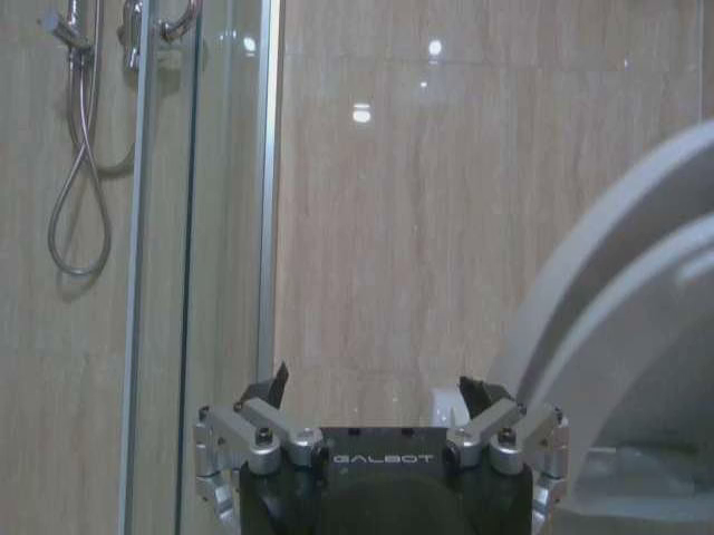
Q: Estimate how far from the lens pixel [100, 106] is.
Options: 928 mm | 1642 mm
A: 928 mm
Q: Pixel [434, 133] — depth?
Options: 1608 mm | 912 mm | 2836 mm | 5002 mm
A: 912 mm
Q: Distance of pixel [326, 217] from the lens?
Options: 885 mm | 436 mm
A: 885 mm
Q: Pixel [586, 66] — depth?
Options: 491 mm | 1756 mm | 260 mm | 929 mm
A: 929 mm
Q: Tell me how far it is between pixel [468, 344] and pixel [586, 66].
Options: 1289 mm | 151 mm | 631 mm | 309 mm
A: 631 mm
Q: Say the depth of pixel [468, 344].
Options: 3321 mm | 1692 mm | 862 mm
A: 862 mm
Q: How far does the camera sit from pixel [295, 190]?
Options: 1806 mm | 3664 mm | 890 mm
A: 890 mm
